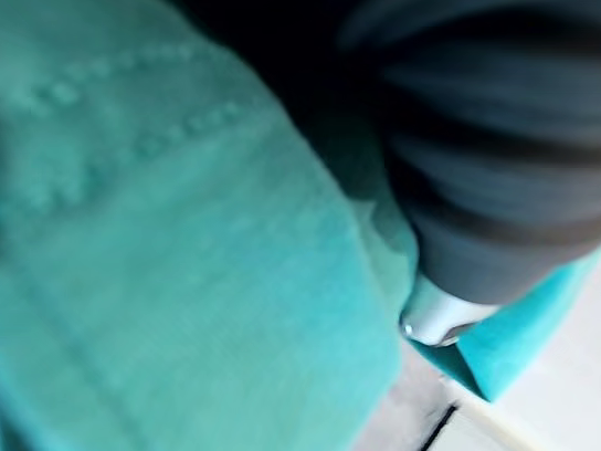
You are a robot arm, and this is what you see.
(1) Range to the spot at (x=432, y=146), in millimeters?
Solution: 68mm
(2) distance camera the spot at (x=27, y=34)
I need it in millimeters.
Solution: 44mm
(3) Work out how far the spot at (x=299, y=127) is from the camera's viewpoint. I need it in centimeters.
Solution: 7.5cm
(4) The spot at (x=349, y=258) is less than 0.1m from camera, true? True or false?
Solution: True
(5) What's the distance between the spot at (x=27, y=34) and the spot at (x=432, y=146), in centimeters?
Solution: 6.6cm
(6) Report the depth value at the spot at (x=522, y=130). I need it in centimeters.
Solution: 6.3cm
